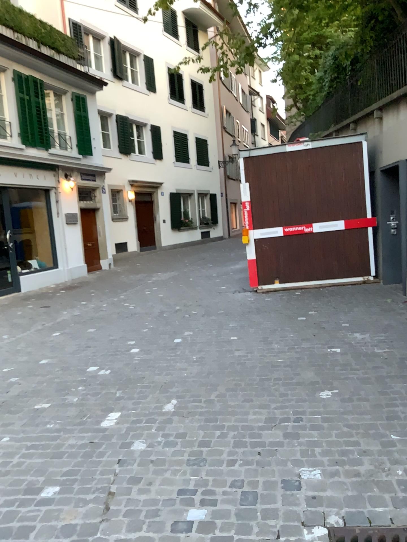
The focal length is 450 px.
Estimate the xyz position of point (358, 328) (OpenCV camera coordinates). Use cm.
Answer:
(169, 69, 490)

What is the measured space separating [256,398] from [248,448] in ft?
2.47

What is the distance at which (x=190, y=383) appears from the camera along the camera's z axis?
3.81 meters

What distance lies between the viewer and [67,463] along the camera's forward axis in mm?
2643

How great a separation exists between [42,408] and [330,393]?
222 centimetres

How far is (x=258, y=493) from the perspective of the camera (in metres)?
2.21

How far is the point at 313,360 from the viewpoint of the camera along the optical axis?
13.4ft

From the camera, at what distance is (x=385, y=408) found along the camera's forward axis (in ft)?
9.75

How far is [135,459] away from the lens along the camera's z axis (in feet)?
8.58

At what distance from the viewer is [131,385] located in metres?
3.89

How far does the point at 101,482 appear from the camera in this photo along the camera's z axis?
241 cm

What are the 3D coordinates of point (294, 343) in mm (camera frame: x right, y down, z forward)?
(955, 809, 4684)

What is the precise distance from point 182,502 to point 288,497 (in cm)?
51

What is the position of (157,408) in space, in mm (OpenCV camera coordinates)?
(-337, 1059, 3326)

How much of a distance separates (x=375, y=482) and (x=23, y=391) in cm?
301

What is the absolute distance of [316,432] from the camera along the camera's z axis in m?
2.75
